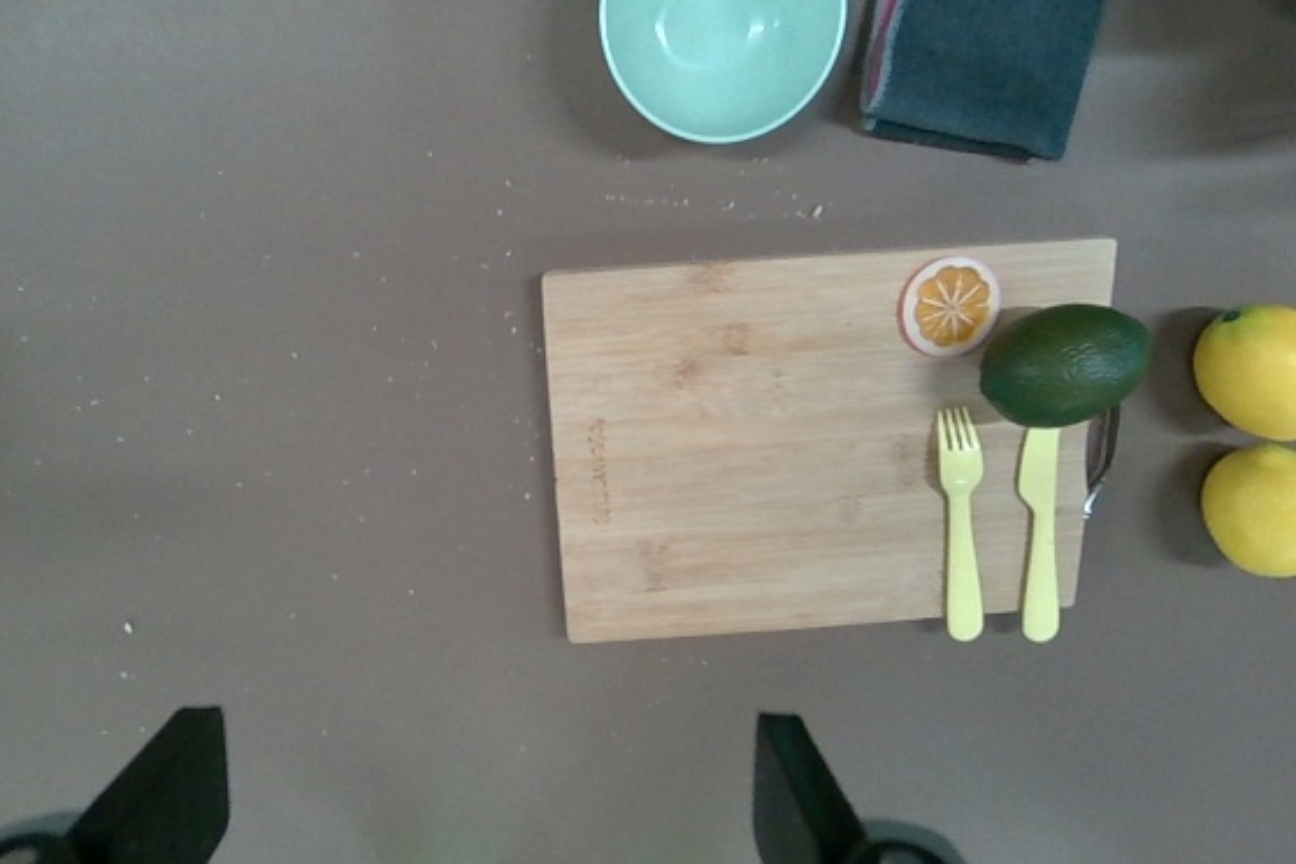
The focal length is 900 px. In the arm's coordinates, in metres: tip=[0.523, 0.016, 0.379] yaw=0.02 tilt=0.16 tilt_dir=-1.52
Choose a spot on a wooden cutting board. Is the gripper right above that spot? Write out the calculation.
Wooden cutting board: pixel (746, 405)
Going straight down, the gripper lands at: (529, 334)
Offset right in the image ≈ 0.128 m
Offset up in the image ≈ -0.042 m
Image right, in the arm's axes = (cos(yaw), sin(yaw)) = (cos(0.02), sin(0.02)) = (1.000, 0.020)
Image up, in the arm's axes = (-sin(yaw), cos(yaw)) = (-0.020, 1.000)
Move = offset right · image right + offset up · image up = 0.128 · (1.000, 0.020) + (-0.042) · (-0.020, 1.000) = (0.129, -0.039) m
New position = tip + move = (0.523, 0.016) + (0.129, -0.039) = (0.652, -0.023) m
Length of the move = √(0.129² + (-0.039)²) = 0.135 m
Lined up (within 0.02 m)? 0.135 ≥ 0.02, so no
